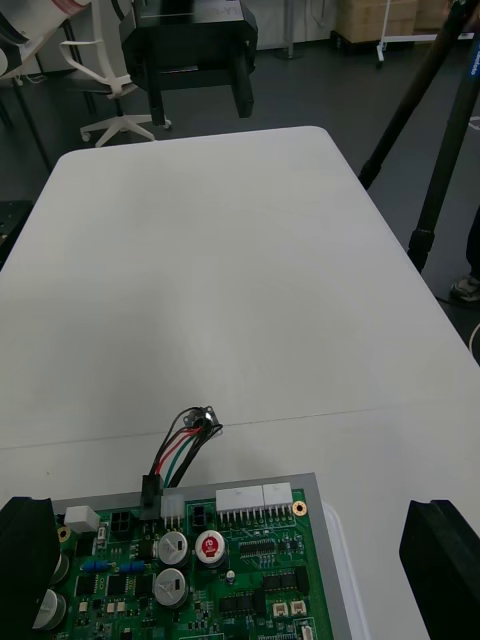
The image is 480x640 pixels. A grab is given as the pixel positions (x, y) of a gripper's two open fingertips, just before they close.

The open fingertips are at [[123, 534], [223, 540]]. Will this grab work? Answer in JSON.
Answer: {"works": false, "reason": "blocked"}

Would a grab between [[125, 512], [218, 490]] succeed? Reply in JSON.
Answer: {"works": false, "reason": "blocked"}

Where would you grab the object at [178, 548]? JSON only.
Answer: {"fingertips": [[136, 611], [175, 468]]}

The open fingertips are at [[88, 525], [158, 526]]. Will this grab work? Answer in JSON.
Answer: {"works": false, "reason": "blocked"}

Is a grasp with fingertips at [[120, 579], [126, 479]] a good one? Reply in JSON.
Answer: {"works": true}

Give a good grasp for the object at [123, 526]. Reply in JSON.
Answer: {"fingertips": [[124, 550], [125, 502]]}

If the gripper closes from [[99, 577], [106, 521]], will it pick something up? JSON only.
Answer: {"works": false, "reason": "finger_hits_object"}

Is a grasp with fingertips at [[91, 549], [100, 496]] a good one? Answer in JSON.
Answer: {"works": true}

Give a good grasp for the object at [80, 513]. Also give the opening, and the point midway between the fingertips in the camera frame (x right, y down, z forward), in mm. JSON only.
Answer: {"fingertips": [[81, 549], [91, 497]], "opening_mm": 32, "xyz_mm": [-98, 133, 258]}

